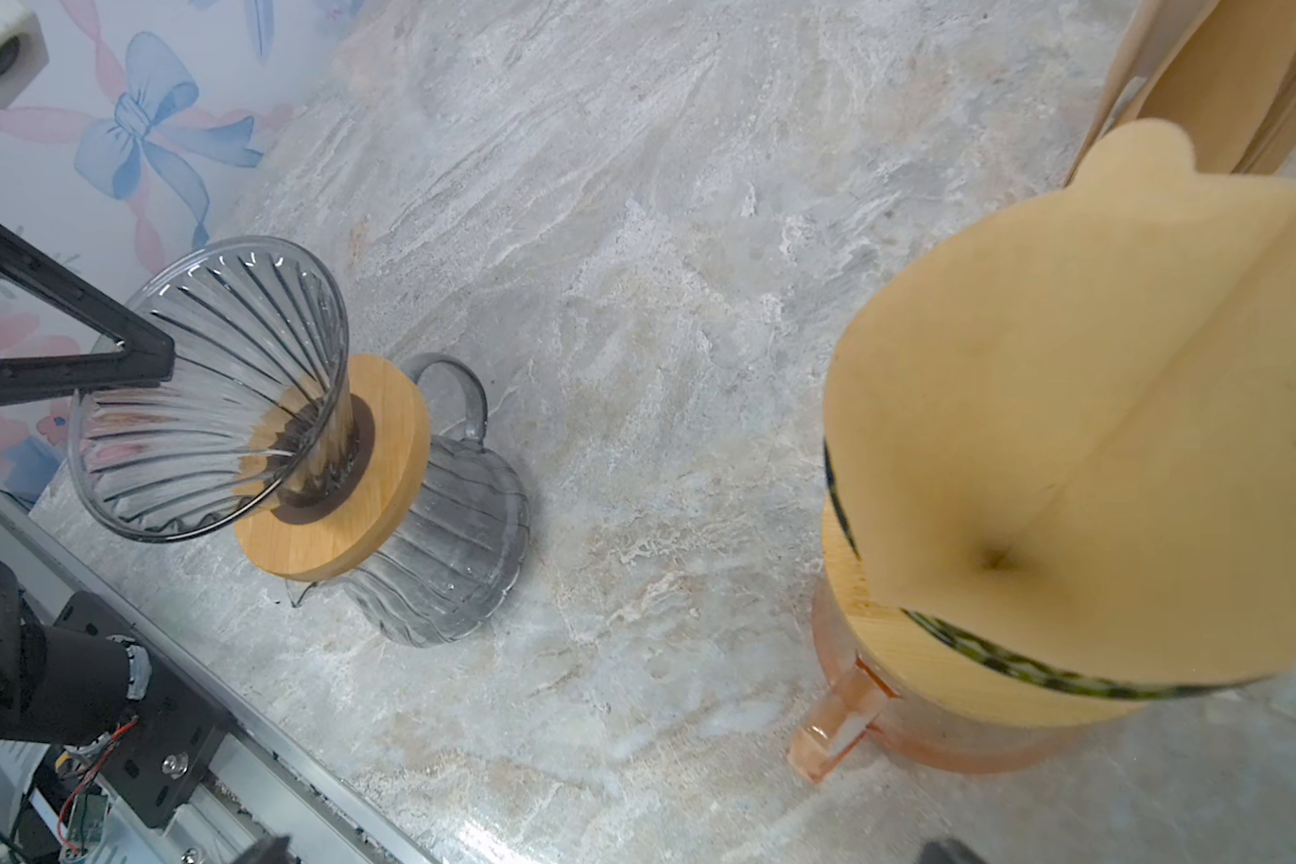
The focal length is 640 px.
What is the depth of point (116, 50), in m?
0.570
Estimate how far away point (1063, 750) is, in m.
0.237
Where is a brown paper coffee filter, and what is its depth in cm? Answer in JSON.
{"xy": [1143, 404], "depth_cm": 14.4}
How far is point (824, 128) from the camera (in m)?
0.385
